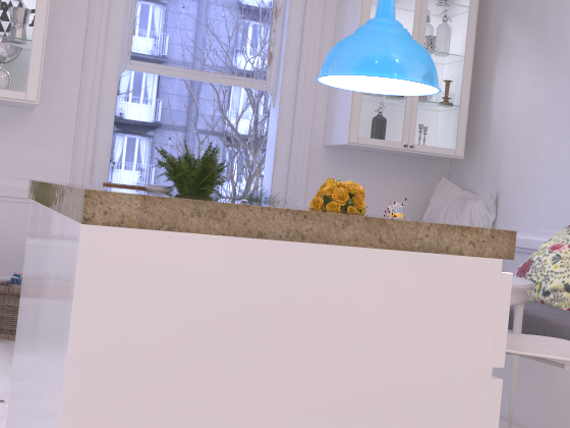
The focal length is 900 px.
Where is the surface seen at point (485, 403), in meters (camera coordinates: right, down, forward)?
(0.31, 0.29, 1.38)

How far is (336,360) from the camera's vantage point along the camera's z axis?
51.0 inches

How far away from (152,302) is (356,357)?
1.01ft

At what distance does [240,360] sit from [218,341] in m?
0.04

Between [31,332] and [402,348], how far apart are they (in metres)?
0.78

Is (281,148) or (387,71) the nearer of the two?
(387,71)

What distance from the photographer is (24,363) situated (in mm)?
1811

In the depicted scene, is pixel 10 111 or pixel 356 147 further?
pixel 356 147

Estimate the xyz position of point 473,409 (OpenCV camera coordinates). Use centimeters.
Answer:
(29, 30, 137)

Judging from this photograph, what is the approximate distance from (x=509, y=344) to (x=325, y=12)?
325 cm

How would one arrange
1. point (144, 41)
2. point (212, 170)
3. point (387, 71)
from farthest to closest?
point (144, 41)
point (212, 170)
point (387, 71)

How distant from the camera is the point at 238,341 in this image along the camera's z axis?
1.25 meters

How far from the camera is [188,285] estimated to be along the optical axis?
122cm

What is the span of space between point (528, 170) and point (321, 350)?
4226 mm

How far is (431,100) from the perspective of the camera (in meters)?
5.64

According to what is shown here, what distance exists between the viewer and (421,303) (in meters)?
1.34

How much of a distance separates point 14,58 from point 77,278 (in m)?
3.94

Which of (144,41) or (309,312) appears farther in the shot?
(144,41)

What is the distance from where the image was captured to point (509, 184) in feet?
17.8

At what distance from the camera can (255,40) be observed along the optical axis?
5812 millimetres

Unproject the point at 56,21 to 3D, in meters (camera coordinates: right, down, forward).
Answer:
(-1.32, -1.11, 5.27)

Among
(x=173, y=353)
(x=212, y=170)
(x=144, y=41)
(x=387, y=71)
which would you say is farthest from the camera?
(x=144, y=41)

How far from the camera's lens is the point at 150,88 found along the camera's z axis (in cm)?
880
